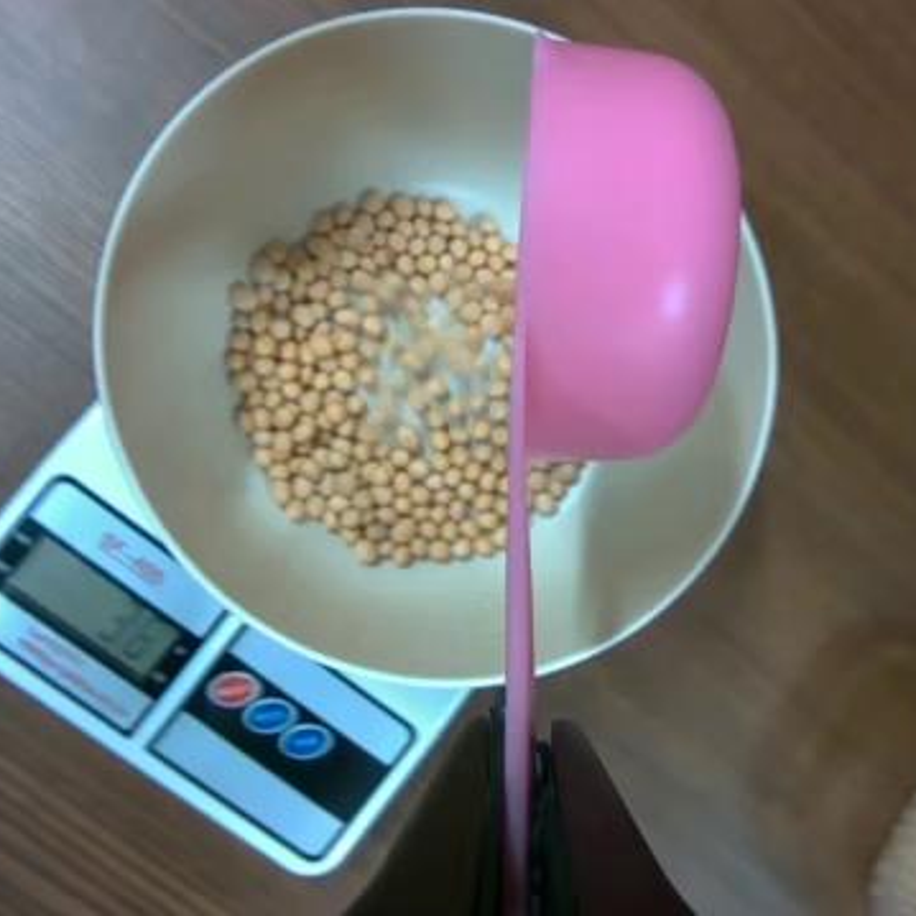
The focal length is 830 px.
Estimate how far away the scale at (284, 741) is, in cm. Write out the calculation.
Physical size ≈ 15.2 cm
Edge pixels: (5, 508), (387, 803)
Apparent size = sqrt((387 - 5)^2 + (803 - 508)^2) = 483 px
Depth = focal length * physical size / apparent size = 830 * 15.2 / 483 = 26.1 cm
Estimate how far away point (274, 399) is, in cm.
24.4
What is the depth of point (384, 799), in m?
0.27
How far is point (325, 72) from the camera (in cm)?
21.3
